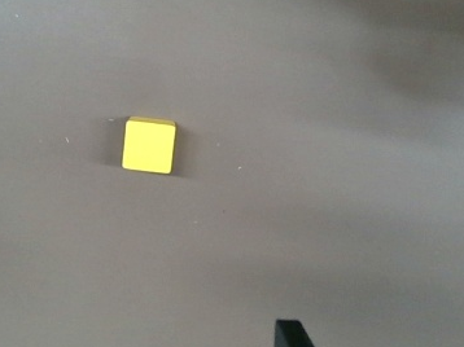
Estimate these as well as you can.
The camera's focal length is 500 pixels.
How much jaw opening does the yellow block near [149, 137] require?
Answer:
I'd estimate 1.9 inches.
